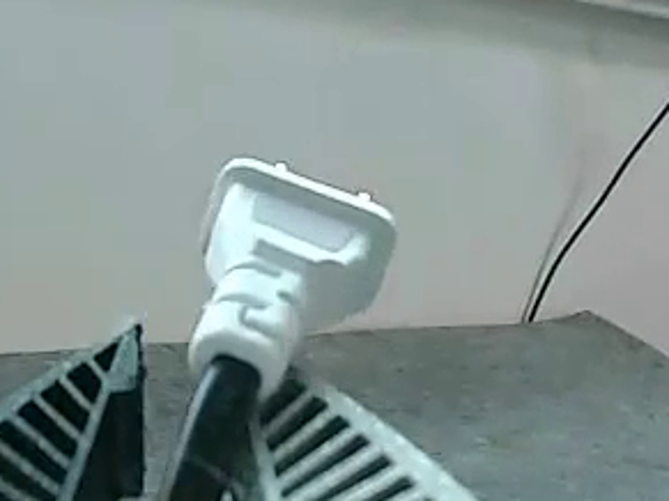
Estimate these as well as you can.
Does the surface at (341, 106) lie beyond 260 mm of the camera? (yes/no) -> yes
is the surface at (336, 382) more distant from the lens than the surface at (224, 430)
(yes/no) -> yes
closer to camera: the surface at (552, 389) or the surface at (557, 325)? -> The surface at (552, 389), by the look of it.
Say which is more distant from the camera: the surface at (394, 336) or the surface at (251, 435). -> The surface at (394, 336) is further away.
